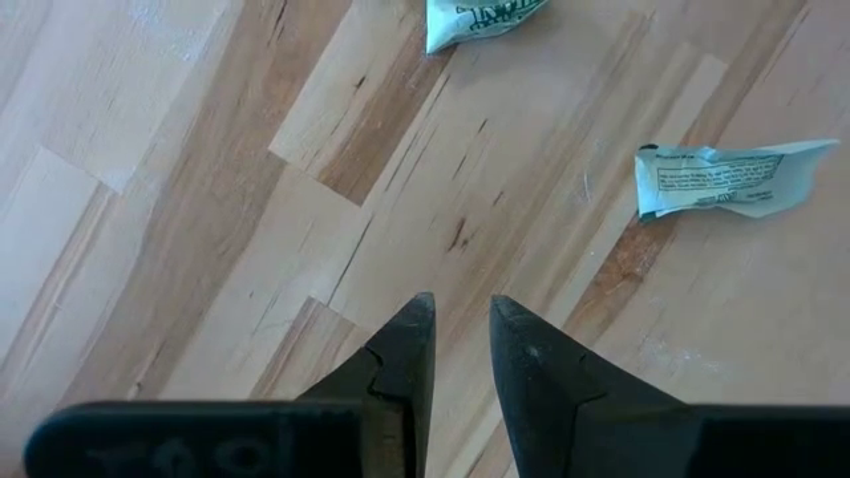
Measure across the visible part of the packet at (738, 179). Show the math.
Actual size ≈ 6.1 cm
Edges: (635, 183), (814, 177)
Size in the image = sqrt((814 - 635)^2 + (183 - 177)^2) = 179 px
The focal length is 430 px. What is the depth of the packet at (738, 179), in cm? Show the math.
Depth = focal length * actual size / size in the image = 430 * 6.1 / 179 = 14.7 cm
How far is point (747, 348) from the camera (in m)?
0.156
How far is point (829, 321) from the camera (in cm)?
15.3
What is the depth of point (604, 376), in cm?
6.6
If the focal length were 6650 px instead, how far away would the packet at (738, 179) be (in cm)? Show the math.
Depth = focal length * actual size / size in the image = 6650 * 6.1 / 179 = 226.6 cm
